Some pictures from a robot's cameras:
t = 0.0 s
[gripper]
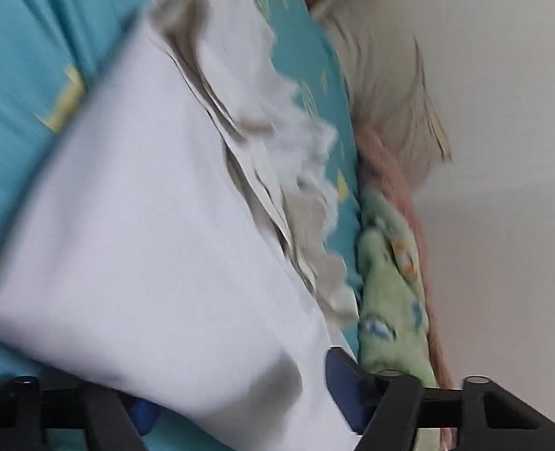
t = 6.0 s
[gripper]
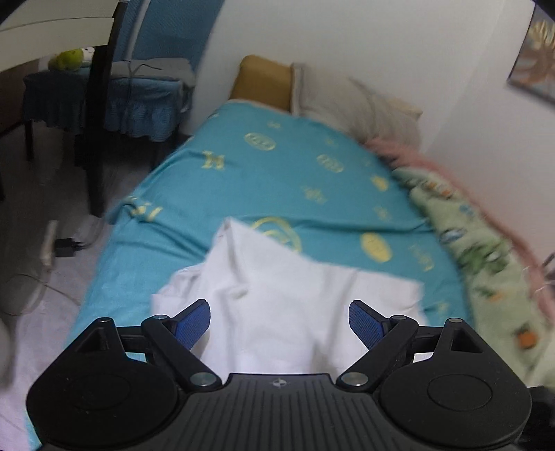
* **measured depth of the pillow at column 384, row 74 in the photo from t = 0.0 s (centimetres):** 96.1
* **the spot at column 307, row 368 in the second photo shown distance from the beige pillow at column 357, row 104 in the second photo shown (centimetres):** 103.2
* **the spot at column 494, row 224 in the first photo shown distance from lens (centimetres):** 126.8
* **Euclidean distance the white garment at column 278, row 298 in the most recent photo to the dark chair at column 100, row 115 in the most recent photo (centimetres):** 67.9
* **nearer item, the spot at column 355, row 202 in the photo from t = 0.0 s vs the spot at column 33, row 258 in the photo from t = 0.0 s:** spot at column 33, row 258 in the photo from t = 0.0 s
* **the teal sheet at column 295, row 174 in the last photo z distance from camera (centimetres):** 53.7
